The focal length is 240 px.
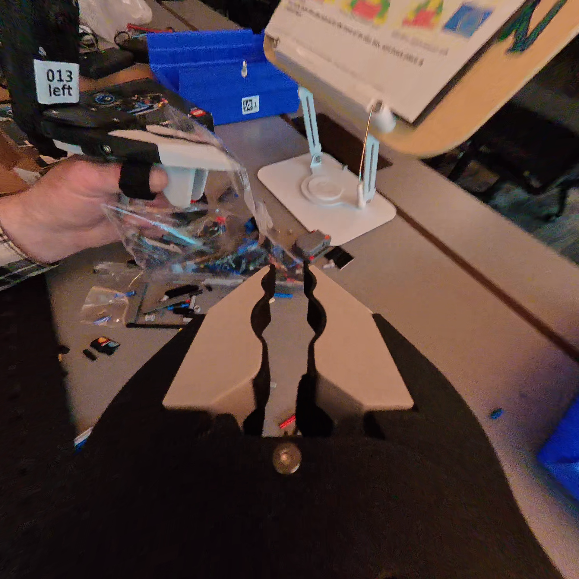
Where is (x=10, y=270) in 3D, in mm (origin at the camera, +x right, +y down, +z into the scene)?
(-284, -19, 247)

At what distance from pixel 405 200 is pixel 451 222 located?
0.293 feet

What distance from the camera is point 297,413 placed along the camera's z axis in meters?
0.243

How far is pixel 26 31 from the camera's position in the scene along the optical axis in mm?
169

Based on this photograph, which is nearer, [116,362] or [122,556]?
[122,556]

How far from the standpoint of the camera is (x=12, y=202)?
0.722 ft

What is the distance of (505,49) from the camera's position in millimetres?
199

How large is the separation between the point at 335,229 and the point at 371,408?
0.356 meters

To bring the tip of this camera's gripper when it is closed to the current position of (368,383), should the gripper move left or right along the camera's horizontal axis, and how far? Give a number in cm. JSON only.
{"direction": "right", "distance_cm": 2.2}

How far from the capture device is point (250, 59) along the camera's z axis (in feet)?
2.079

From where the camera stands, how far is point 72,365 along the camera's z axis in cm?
24.9

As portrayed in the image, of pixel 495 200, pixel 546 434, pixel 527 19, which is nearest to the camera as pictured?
pixel 527 19

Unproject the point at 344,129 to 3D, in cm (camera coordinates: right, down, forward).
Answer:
(13.4, -38.6, 58.7)

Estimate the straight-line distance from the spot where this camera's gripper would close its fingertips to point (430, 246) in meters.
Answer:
0.337

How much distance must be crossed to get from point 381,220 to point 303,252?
171 millimetres

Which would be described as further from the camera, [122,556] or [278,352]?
[278,352]

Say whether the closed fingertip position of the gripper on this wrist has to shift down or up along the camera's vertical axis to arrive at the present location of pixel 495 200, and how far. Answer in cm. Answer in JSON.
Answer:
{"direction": "up", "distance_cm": 60.5}

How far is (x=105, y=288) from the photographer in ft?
0.981

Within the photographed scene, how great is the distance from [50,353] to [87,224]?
0.441 ft

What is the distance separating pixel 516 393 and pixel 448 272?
171 millimetres

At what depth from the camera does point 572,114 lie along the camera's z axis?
0.876 metres

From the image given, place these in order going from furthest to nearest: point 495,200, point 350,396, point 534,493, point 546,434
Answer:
point 495,200, point 546,434, point 534,493, point 350,396

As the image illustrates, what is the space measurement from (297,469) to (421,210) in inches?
19.52

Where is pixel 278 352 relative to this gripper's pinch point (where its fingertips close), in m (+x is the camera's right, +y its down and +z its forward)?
(-0.013, 0.086, 0.124)

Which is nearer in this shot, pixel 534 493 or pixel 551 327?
pixel 534 493

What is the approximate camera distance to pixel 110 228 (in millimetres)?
252

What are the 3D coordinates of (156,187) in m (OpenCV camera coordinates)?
(-0.119, -0.091, 0.217)
